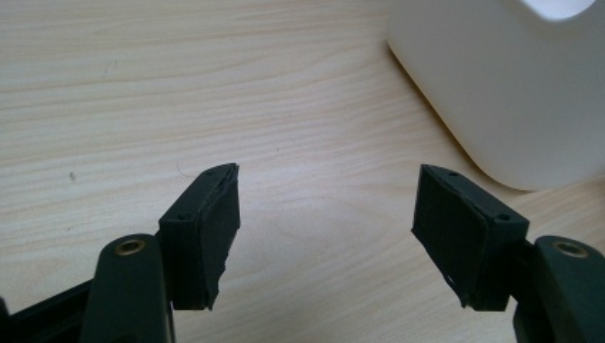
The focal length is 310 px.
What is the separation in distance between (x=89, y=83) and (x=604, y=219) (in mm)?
324

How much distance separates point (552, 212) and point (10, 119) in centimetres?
31.6

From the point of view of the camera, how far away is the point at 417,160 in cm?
19.1

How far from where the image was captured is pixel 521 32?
0.136 m

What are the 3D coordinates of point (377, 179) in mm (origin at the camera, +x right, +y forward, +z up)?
(43, 180, -4)

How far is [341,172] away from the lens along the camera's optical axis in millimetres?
179

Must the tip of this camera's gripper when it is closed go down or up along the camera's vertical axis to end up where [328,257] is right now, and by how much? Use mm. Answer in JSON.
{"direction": "down", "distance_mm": 35}

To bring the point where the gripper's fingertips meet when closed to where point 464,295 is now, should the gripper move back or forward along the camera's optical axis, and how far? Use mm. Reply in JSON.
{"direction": "back", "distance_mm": 36}

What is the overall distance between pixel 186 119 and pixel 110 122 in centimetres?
4.1

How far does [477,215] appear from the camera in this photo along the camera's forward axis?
73 mm

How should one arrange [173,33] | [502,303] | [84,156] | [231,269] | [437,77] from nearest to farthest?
[502,303]
[231,269]
[84,156]
[437,77]
[173,33]

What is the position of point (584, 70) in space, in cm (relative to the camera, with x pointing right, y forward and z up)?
(11.2, 12.3, 4.0)

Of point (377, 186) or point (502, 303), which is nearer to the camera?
point (502, 303)

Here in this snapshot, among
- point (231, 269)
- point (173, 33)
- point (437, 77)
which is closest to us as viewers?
point (231, 269)

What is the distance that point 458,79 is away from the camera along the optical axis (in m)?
0.177

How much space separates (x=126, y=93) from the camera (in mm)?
189

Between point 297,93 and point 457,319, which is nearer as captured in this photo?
point 457,319

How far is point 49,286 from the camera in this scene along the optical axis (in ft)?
0.425

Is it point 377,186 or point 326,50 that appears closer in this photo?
point 377,186

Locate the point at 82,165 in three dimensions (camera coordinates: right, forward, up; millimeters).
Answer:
(-115, 160, 4)

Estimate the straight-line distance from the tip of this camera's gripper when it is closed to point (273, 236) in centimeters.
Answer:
5.3

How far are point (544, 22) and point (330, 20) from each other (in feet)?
0.541

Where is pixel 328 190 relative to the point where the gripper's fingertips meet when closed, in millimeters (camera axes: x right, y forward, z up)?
(5, 58, -3)

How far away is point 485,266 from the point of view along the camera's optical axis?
0.071m

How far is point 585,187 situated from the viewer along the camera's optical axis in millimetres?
198

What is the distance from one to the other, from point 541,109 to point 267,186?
5.38 inches

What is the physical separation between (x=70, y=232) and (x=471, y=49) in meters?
0.219
